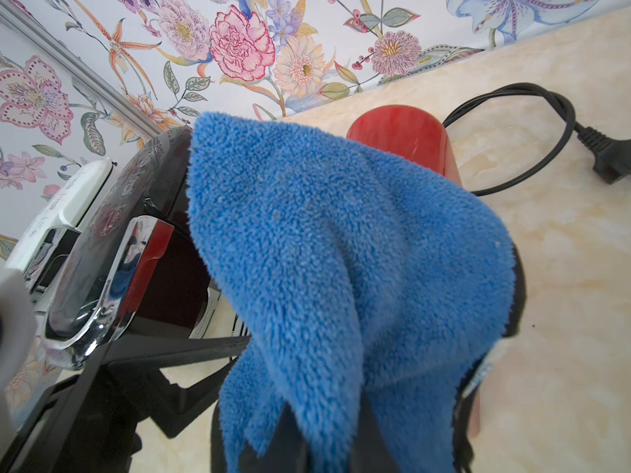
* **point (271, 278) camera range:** 72 mm
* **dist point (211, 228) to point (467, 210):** 86 mm
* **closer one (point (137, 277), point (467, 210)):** point (467, 210)
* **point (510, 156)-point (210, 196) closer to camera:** point (210, 196)
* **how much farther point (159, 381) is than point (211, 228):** 68 mm
